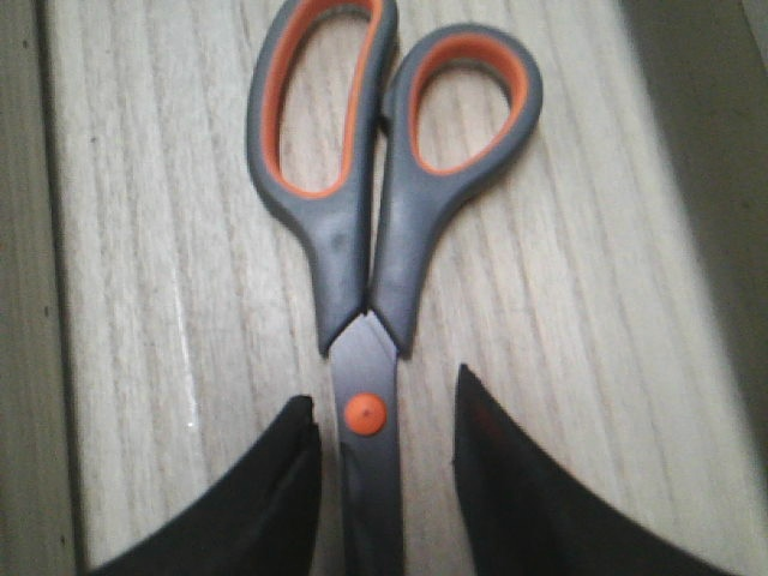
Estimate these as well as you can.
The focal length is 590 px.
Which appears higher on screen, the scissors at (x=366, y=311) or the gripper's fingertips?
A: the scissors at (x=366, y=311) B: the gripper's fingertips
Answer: A
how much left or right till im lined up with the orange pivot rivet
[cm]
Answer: Left 0.6 cm.
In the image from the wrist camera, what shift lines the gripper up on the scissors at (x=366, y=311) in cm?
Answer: Left 0.7 cm and up 1.0 cm.
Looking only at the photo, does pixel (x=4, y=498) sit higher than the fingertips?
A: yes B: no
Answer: B
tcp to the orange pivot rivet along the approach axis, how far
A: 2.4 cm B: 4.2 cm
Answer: A
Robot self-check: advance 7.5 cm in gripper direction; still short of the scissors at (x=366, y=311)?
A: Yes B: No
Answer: B
